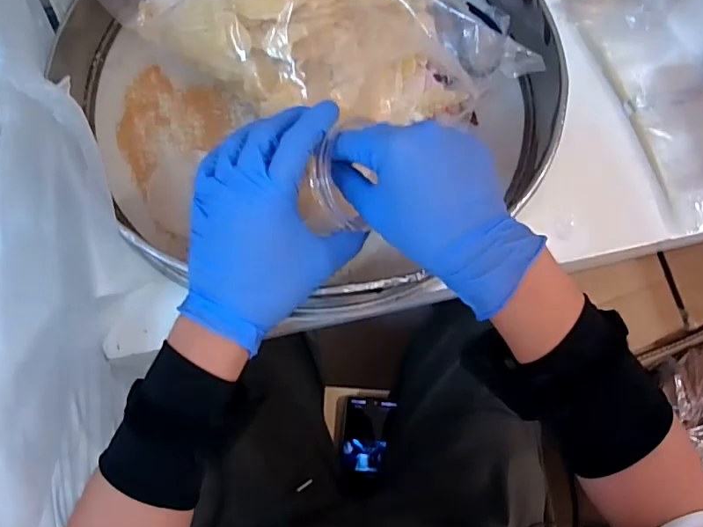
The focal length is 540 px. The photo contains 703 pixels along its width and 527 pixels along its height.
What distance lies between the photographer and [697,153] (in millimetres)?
499

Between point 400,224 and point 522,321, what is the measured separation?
0.290ft

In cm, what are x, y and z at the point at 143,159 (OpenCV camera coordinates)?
(-19.1, -9.8, 46.9)

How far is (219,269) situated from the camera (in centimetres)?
31.5

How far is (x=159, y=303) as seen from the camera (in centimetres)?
43.6

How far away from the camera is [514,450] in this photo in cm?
49.1

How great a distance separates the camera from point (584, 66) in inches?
21.14

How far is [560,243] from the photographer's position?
0.47 meters

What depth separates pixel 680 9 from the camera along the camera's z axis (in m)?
0.55

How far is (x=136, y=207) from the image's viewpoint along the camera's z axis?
455 millimetres

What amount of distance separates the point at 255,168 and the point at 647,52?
0.51 m

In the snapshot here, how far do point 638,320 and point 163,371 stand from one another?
0.49m

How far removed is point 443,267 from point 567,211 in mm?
245

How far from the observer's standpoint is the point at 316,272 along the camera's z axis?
33.5cm

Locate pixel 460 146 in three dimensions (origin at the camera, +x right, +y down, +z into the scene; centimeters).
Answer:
(6.3, -6.7, 30.2)

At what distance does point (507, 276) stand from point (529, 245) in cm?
2.4

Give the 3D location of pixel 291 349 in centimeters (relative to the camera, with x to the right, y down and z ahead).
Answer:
(-6.8, 9.8, 60.5)

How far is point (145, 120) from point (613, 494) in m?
0.50
